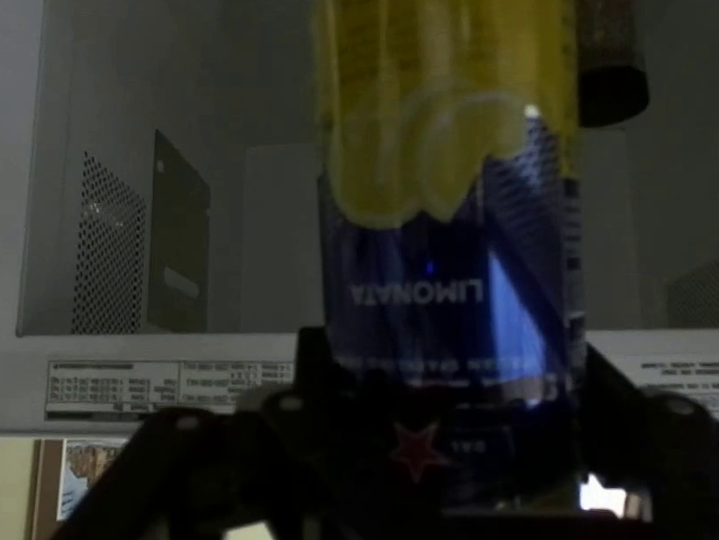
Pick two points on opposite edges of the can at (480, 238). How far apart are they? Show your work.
Actual span ≈ 5.2 cm
Endpoints: (322, 243), (579, 236)
Span in the image = √((579 - 322)² + (243 - 236)²) = 257 px
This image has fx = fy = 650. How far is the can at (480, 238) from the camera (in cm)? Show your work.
Depth = focal length · actual span / span in the image = 650 · 5.2 / 257 = 13.2 cm
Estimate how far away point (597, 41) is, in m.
0.338
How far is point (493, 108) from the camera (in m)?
0.122
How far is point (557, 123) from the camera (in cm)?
12.6
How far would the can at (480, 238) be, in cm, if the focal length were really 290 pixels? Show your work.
Depth = focal length · actual span / span in the image = 290 · 5.2 / 257 = 5.9 cm
